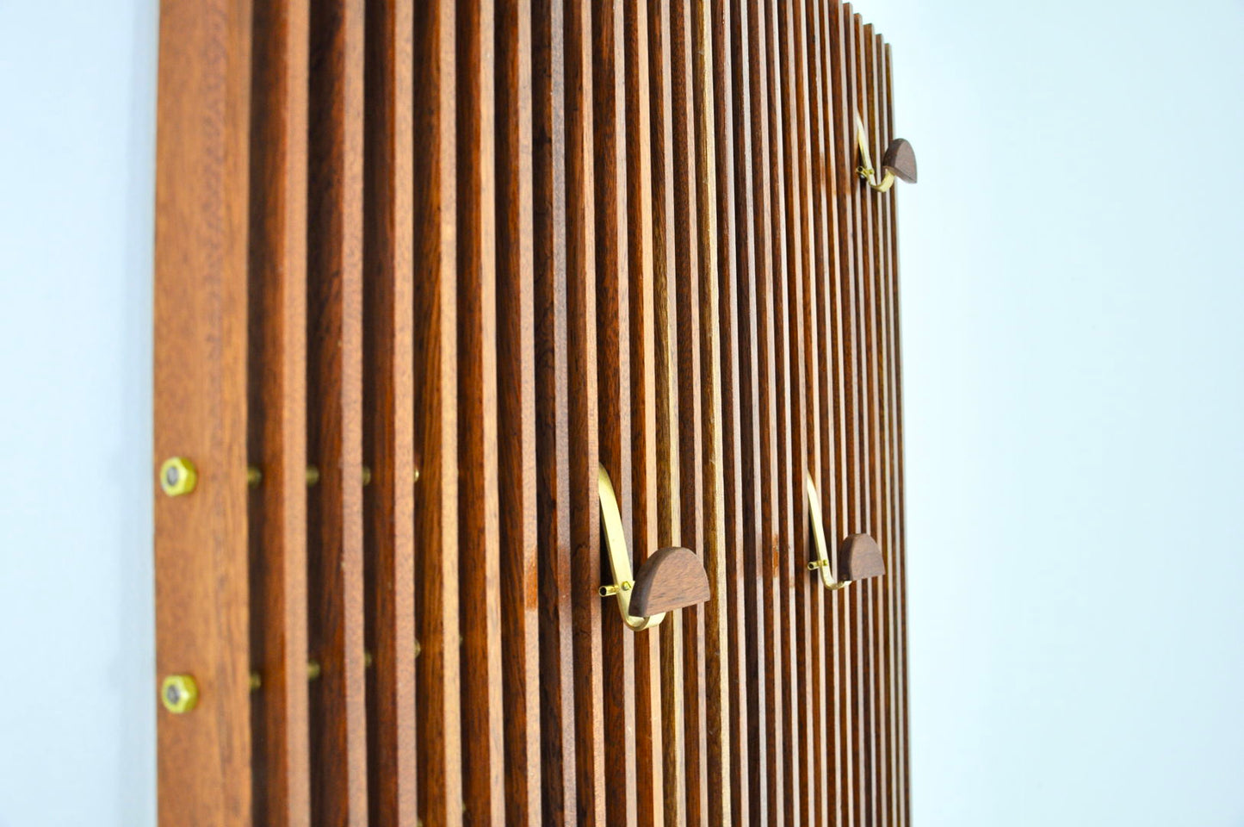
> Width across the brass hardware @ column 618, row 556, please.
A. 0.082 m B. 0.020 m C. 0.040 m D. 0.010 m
D.
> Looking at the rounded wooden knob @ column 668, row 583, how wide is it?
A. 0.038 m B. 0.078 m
A.
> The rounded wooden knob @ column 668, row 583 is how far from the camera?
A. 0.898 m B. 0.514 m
B.
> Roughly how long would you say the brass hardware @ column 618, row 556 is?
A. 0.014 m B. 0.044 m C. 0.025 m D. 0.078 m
D.
